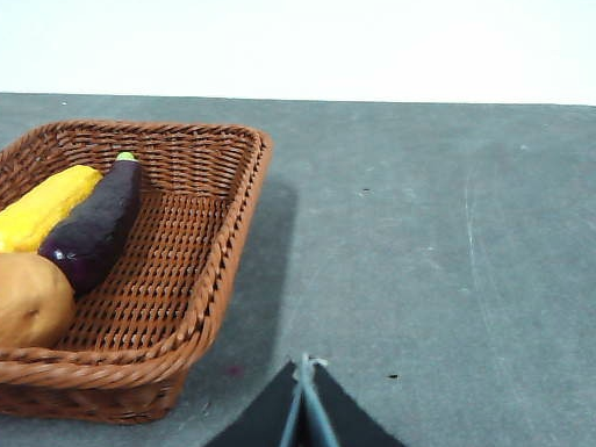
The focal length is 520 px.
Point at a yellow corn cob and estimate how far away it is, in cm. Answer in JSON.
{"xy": [16, 229], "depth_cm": 31.4}
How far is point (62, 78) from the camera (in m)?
0.714
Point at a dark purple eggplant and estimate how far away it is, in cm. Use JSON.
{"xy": [86, 243], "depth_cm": 30.9}
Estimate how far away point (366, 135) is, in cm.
61.7
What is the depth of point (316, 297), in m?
0.354
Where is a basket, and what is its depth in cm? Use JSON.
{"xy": [117, 370], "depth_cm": 20.7}
